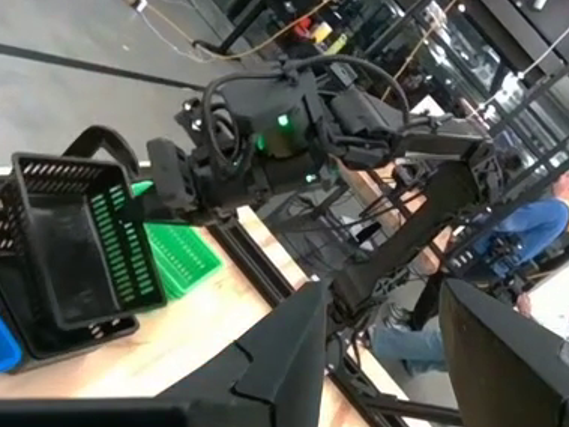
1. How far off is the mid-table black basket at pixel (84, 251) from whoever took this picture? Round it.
0.50 m
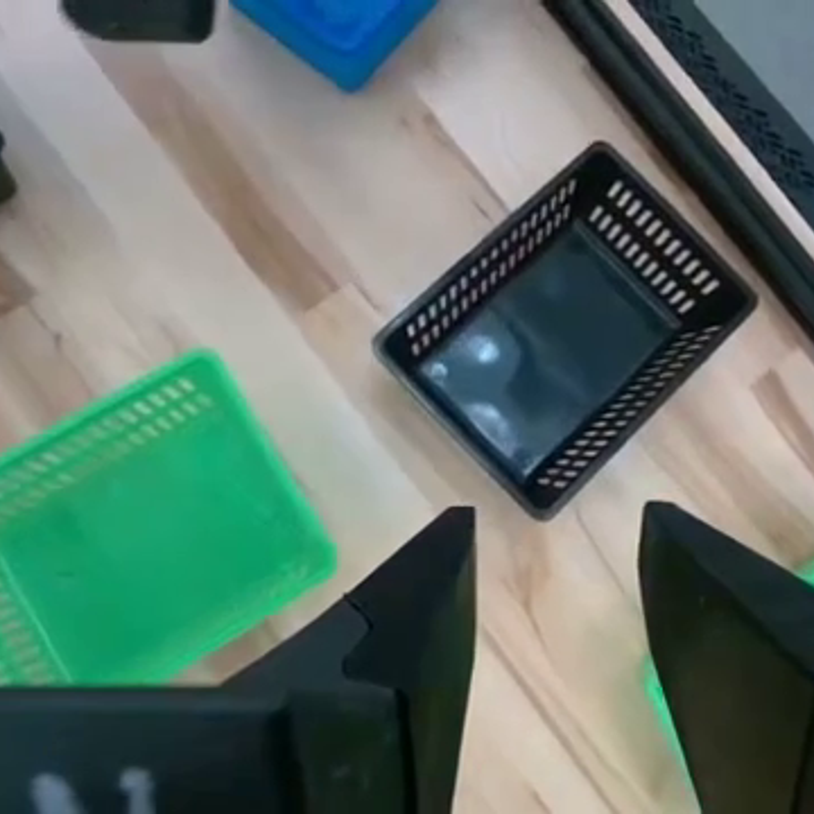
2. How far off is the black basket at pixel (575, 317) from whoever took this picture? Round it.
0.41 m
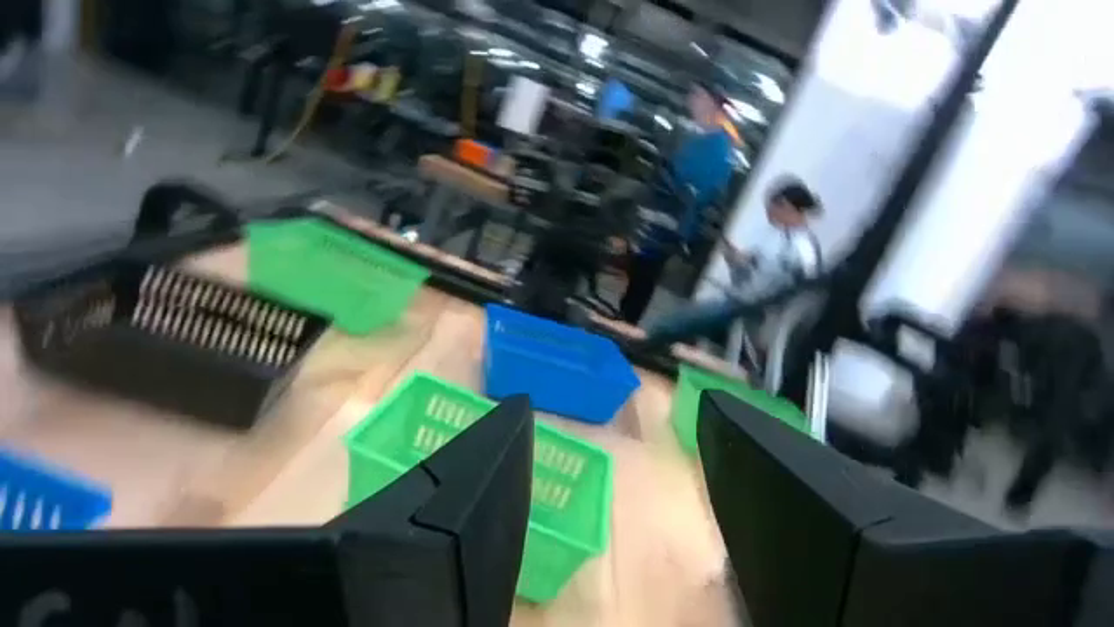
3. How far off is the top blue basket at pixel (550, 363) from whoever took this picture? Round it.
0.53 m
